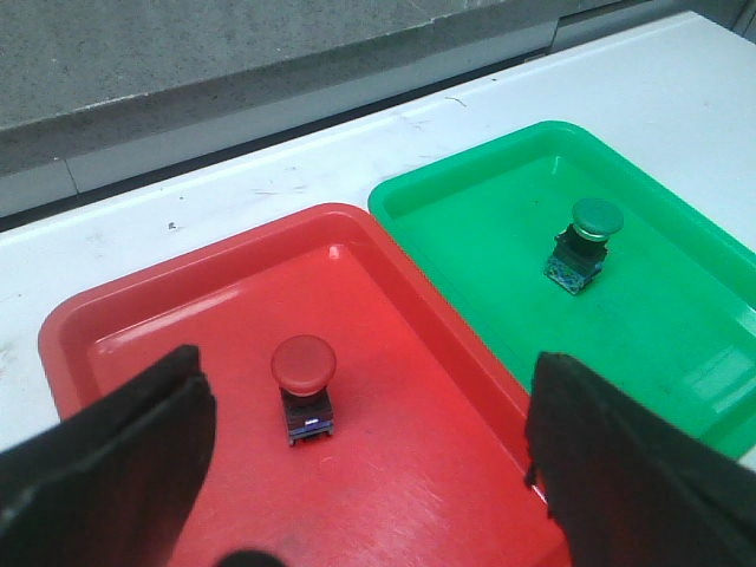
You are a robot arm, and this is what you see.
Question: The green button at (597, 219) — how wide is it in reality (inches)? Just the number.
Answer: 1.4

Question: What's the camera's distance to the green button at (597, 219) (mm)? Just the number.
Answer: 431

